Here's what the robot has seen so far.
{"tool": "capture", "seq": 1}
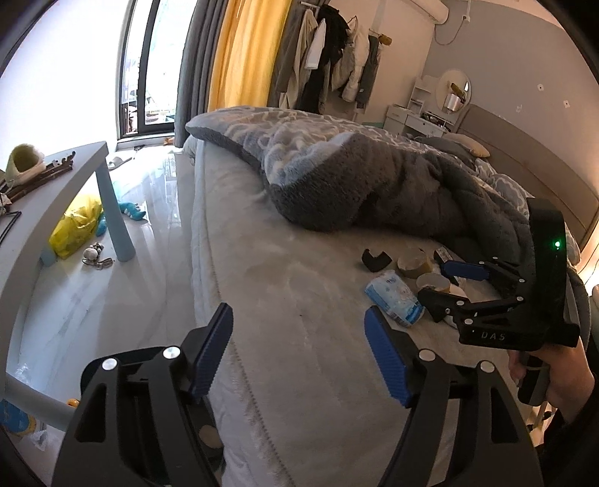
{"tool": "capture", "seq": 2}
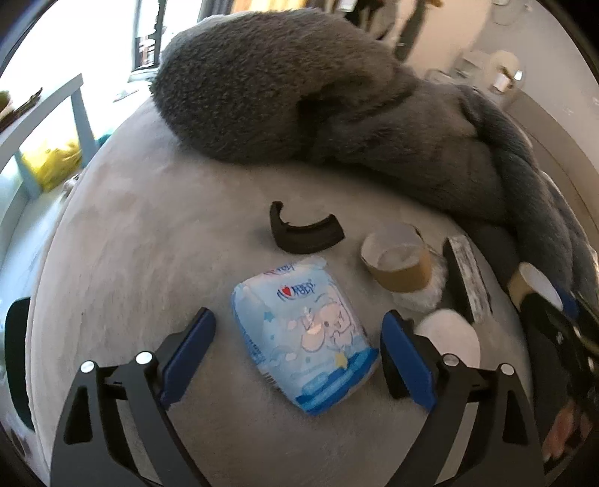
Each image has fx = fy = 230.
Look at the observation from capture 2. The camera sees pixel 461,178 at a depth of 18.3cm.
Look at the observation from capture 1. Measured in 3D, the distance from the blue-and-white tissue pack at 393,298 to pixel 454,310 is 8.7cm.
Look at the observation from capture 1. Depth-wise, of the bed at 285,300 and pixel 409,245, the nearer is the bed at 285,300.
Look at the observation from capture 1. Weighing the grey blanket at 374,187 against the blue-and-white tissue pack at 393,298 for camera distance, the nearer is the blue-and-white tissue pack.
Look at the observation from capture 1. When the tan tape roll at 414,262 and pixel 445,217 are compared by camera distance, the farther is pixel 445,217.
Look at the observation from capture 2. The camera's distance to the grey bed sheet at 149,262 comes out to 10.6cm.
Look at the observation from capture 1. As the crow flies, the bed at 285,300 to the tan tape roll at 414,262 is 19.3cm.
